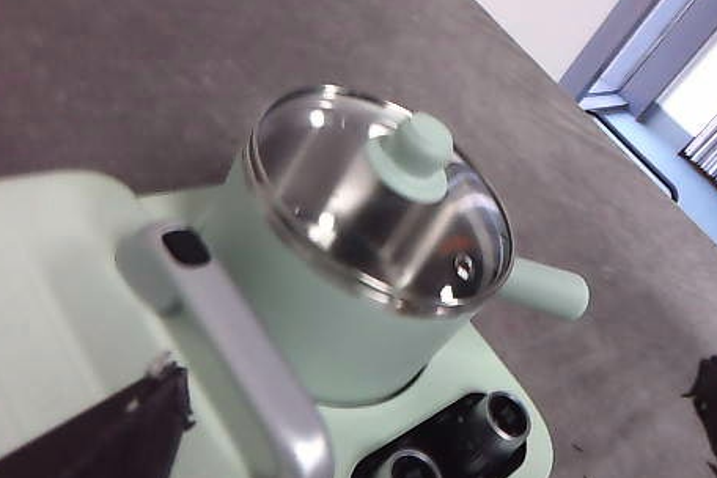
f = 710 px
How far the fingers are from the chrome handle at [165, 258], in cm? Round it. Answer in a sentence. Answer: The separation between the fingertips and the chrome handle at [165, 258] measures 21 cm.
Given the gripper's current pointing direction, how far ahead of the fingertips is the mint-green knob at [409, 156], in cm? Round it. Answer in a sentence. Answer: To be level with the mint-green knob at [409, 156], the gripper must still advance 24 cm.
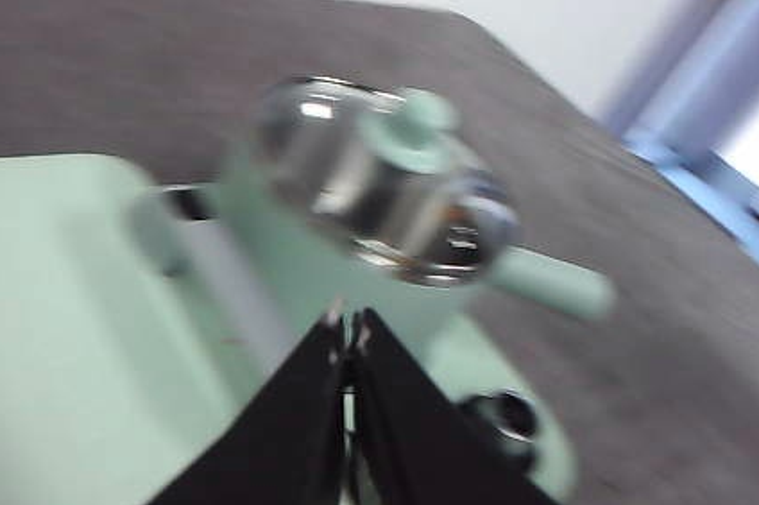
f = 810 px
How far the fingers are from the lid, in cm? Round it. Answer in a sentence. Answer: The separation between the fingertips and the lid measures 28 cm.
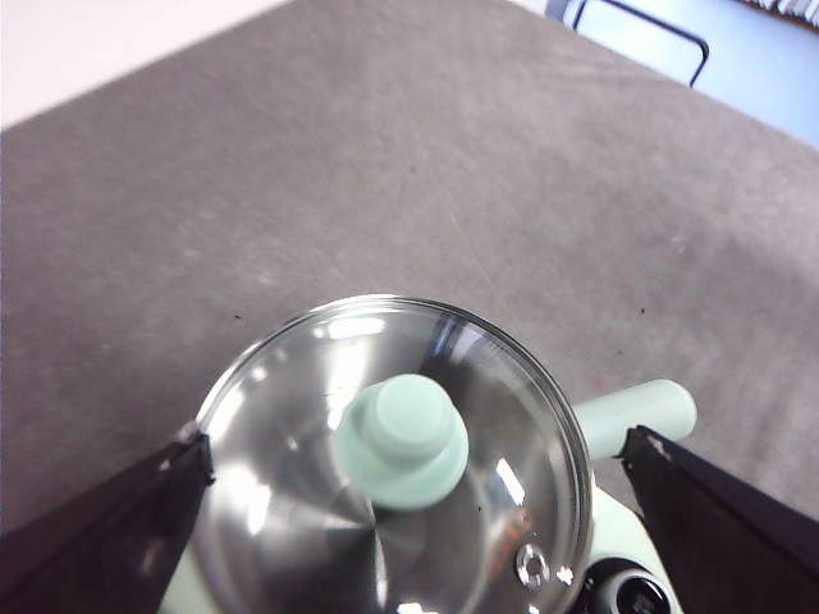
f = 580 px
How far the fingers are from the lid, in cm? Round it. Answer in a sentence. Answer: The separation between the fingertips and the lid measures 11 cm.
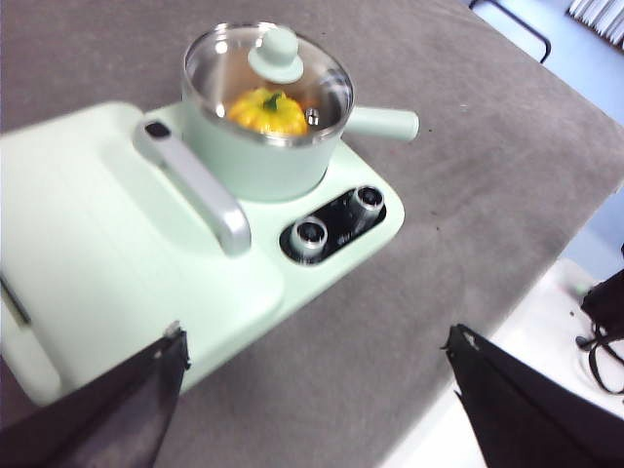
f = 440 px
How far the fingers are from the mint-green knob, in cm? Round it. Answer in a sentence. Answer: The separation between the fingertips and the mint-green knob measures 31 cm.
